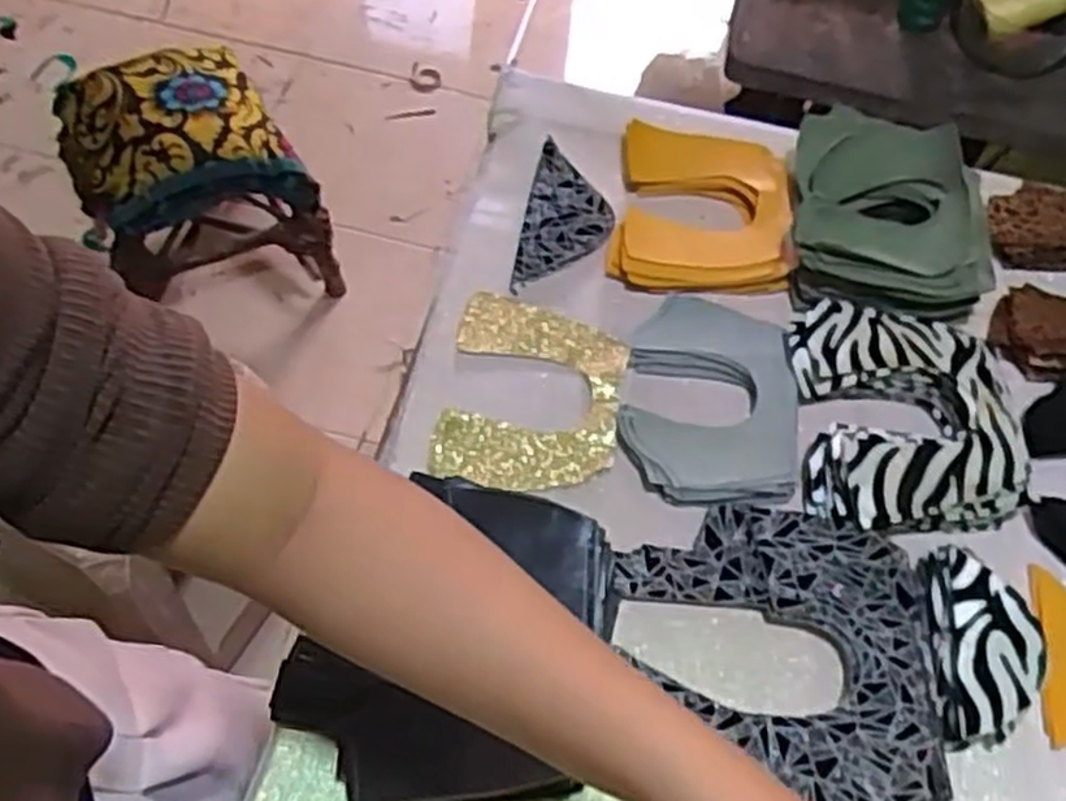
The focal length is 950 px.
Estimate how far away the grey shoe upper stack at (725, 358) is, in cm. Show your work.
Opposite edges: (696, 296), (696, 504)
Actual size ≈ 14.5 cm
Apparent size = 504 - 296 = 208 px
Depth = focal length * actual size / apparent size = 950 * 14.5 / 208 = 66.2 cm
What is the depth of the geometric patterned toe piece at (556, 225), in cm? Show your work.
Opposite edges: (549, 137), (515, 294)
Actual size ≈ 12.8 cm
Apparent size = sqrt((549 - 515)^2 + (294 - 137)^2) = 161 px
Depth = focal length * actual size / apparent size = 950 * 12.8 / 161 = 75.5 cm
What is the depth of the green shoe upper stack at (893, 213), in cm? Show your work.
Opposite edges: (893, 123), (893, 309)
Actual size ≈ 14.3 cm
Apparent size = 309 - 123 = 186 px
Depth = focal length * actual size / apparent size = 950 * 14.3 / 186 = 73.0 cm
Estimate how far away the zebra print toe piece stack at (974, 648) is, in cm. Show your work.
Opposite edges: (962, 547), (993, 744)
Actual size ≈ 12.2 cm
Apparent size = sqrt((993 - 962)^2 + (744 - 547)^2) = 199 px
Depth = focal length * actual size / apparent size = 950 * 12.2 / 199 = 58.2 cm
